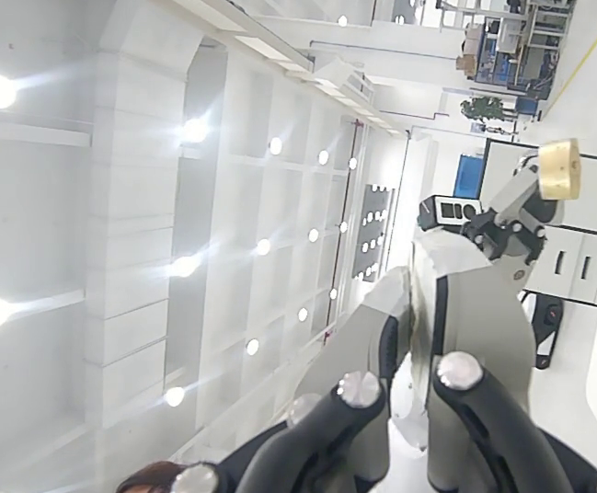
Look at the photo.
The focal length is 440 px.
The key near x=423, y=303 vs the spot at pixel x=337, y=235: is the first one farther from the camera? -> No
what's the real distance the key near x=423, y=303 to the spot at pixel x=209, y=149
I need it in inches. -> About 190.9 in
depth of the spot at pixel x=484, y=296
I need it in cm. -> About 9.6 cm
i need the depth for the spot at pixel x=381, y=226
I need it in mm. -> About 6714 mm
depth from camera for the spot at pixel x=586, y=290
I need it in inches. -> About 86.4 in
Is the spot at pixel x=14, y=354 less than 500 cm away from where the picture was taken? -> Yes
